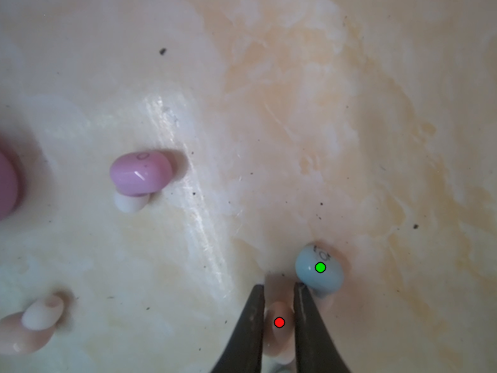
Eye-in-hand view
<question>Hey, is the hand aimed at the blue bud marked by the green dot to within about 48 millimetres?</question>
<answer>Yep.</answer>
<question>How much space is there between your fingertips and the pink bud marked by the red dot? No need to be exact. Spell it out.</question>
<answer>Nine millimetres.</answer>
